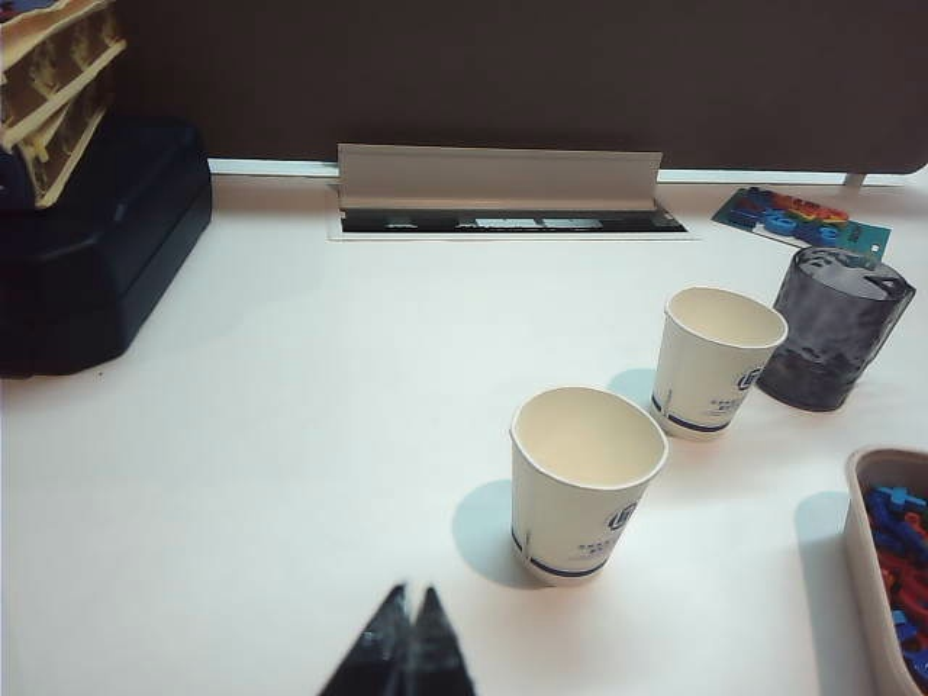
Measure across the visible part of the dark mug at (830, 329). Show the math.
True span: about 12.2 cm
Endpoints: (798, 406), (862, 254)
Apparent span = sqrt((862 - 798)^2 + (406 - 254)^2) = 165 px
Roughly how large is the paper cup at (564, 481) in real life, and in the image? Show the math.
True span: about 9.8 cm
Endpoints: (520, 557), (615, 394)
Apparent span = sqrt((615 - 520)^2 + (557 - 394)^2) = 189 px
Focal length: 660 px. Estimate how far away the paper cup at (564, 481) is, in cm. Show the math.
Distance from the camera = focal length * true span / apparent span = 660 * 9.8 / 189 = 34.2 cm
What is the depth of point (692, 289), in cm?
44.5
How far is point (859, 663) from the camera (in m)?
0.33
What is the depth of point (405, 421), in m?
0.44
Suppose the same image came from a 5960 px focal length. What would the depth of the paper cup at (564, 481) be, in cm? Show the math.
Distance from the camera = focal length * true span / apparent span = 5960 * 9.8 / 189 = 309.0 cm
